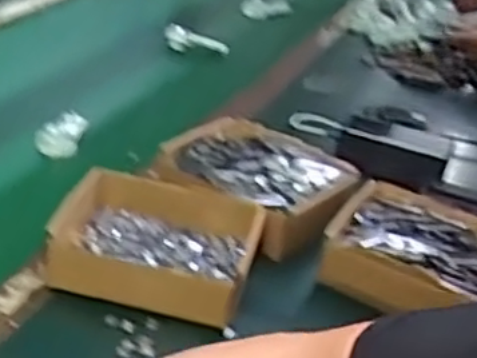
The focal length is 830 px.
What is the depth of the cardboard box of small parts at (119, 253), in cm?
74.2
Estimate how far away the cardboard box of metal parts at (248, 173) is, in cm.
85.9
